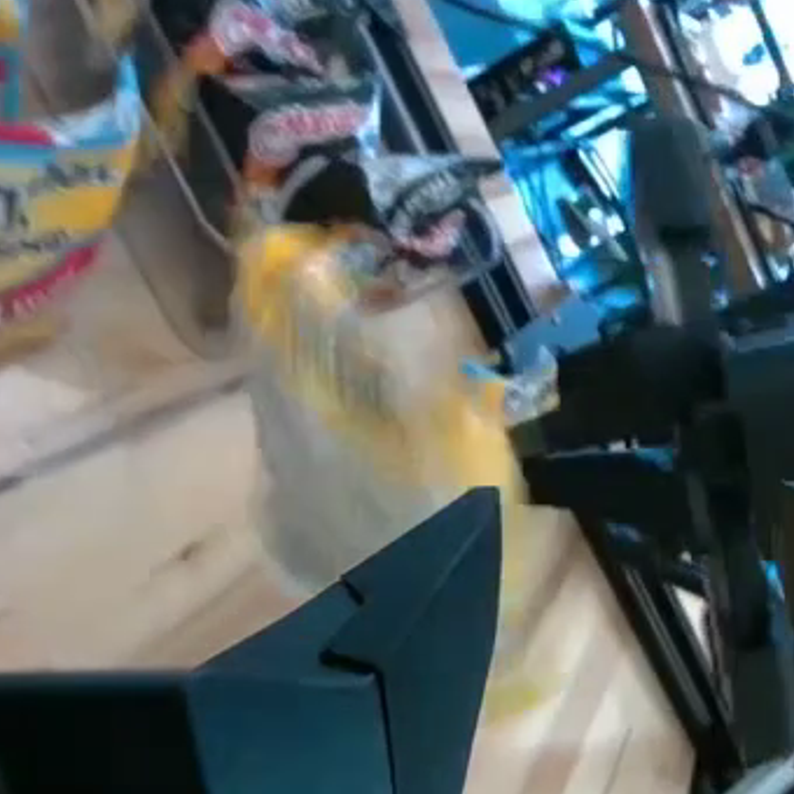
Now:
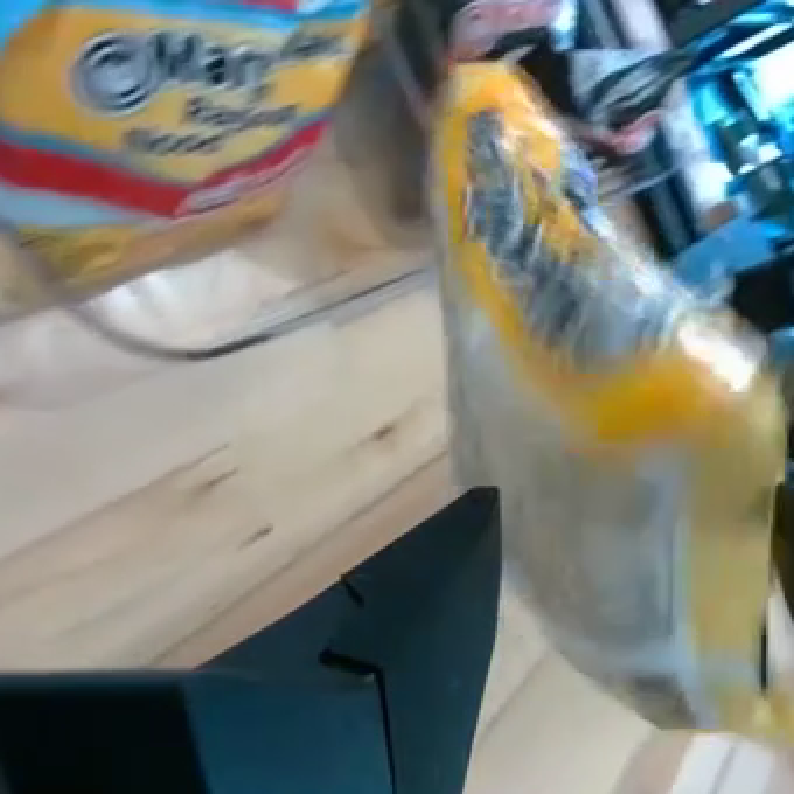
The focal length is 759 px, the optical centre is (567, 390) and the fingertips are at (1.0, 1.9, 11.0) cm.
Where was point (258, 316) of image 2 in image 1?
[36, 441]
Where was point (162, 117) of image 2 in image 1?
out of view
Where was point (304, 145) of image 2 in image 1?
[76, 269]
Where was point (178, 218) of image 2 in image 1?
out of view
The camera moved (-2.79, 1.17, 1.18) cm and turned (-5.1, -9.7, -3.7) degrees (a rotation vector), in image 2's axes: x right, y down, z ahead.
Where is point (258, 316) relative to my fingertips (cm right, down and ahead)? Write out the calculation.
Match in image 1: (36, 441)
Lens distortion: too large to triangulate
Depth by eye: about 31.7 cm
Right of the camera = (x - centre x) * depth / focal length = (258 - 567) * 31.7 / 759 = -12.9 cm
Down from the camera = (y - centre y) * depth / focal length = (316 - 390) * 31.7 / 759 = -3.1 cm
Offset = (right, down, depth) - fingertips = (-12.9, -3.1, 31.7) - (1.0, 1.9, 11.0) = (-13.9, -5.0, 20.7) cm
Between the fingers? no
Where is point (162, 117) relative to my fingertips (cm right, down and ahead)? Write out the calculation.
Match in image 1: out of view, so can't triangulate
Depth by eye: about 21.0 cm
Right of the camera: about -11.4 cm
Down from the camera: about -7.6 cm
Offset = (right, down, depth) - fingertips = (-11.4, -7.6, 21.0) - (1.0, 1.9, 11.0) = (-12.4, -9.5, 10.0) cm
Between the fingers? no
